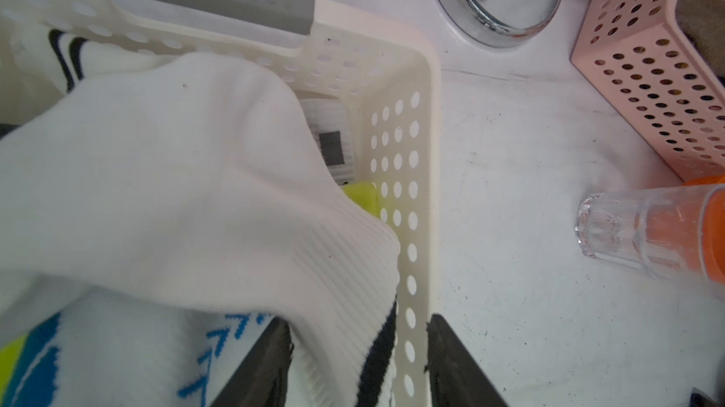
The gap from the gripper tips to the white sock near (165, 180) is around seventy-six millimetres.
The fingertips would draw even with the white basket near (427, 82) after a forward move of eighty-two millimetres.
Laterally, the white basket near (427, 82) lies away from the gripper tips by thirty-nine millimetres right.
